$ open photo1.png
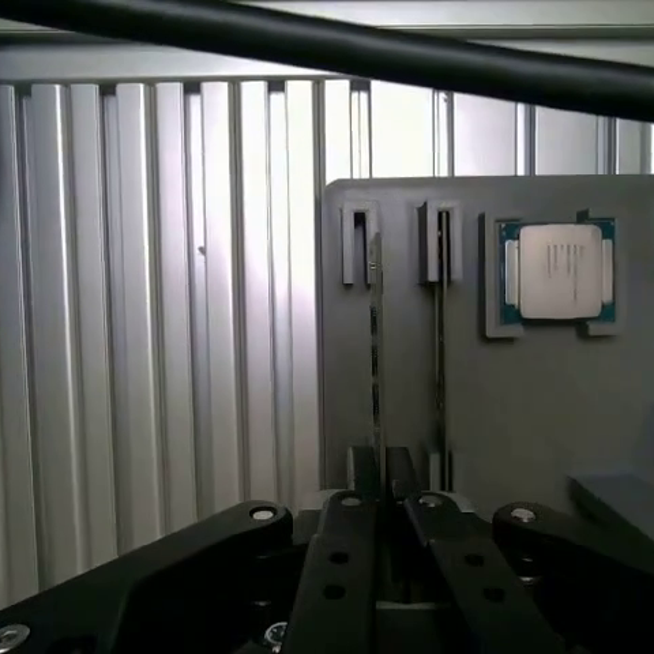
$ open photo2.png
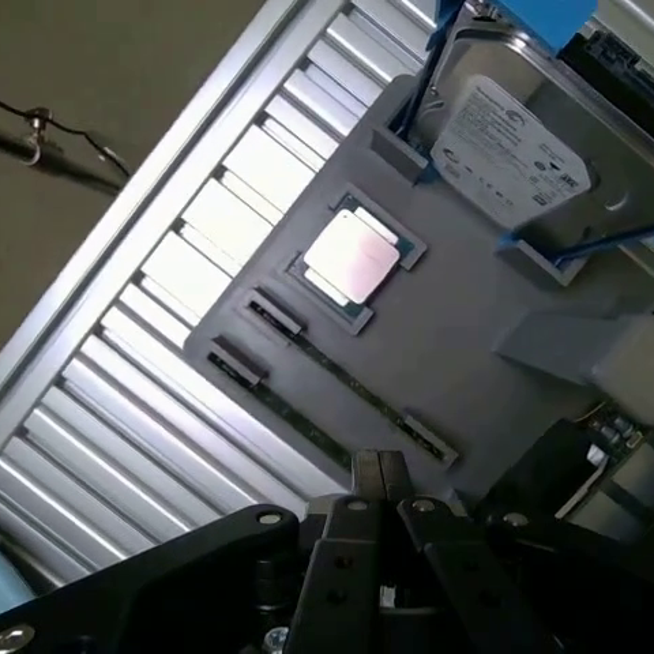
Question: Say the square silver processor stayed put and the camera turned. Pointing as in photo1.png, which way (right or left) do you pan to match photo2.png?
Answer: right

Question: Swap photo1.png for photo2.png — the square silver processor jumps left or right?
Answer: left

